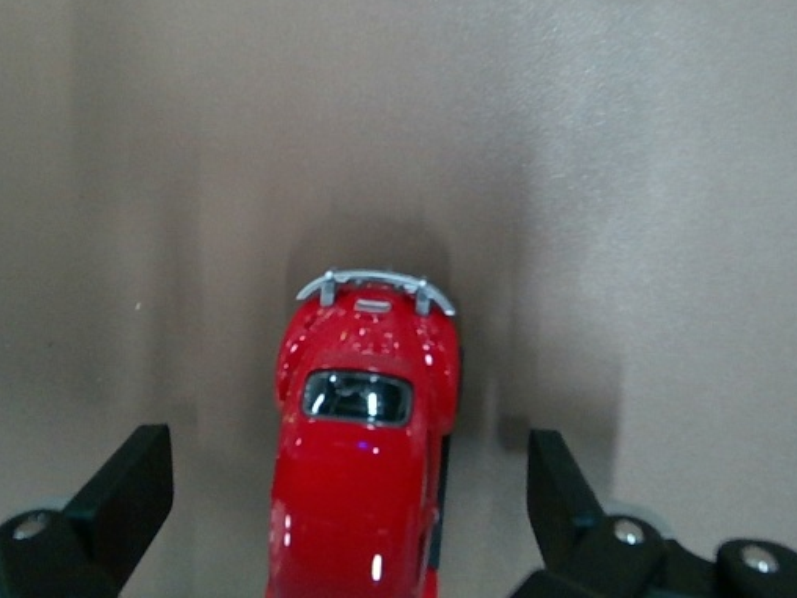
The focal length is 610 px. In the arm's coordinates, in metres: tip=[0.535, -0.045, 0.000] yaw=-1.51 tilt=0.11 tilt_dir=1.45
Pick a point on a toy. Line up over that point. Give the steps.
Toy: at (366, 390)
Spot straight below the gripper: (356, 444)
Error right in the image: about 0.008 m
Error up in the image: about 0.028 m
Image right, in the arm's axes = (cos(yaw), sin(yaw)) = (cos(-1.51), sin(-1.51)) = (0.061, -0.998)
Image up, in the arm's axes = (-sin(yaw), cos(yaw)) = (0.998, 0.061)
Move = error right * image right + error up * image up = 0.008 * (0.061, -0.998) + 0.028 * (0.998, 0.061) = (0.028, -0.006) m
Target = tip + move = (0.535, -0.045) + (0.028, -0.006) = (0.563, -0.051) m
Length of the move = sqrt(0.028^2 + (-0.006)^2) = 0.029 m
Lined up before moving (within 0.02 m)? 0.029 >= 0.02, so no
